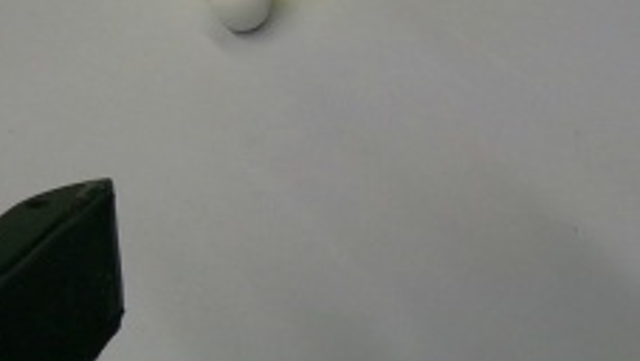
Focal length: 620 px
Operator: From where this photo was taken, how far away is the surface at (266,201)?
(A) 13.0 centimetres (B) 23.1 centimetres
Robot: (B)
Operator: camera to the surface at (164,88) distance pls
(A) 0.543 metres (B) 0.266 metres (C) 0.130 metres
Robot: (B)
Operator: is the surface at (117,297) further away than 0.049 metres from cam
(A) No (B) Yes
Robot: (B)
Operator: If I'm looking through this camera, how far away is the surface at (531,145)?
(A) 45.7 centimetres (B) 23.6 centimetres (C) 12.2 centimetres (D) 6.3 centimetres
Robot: (B)
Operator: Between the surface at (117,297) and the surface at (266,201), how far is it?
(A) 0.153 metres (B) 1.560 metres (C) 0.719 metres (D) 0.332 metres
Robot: (A)
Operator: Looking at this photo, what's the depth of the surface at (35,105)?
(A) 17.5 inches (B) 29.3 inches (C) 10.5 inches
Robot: (C)
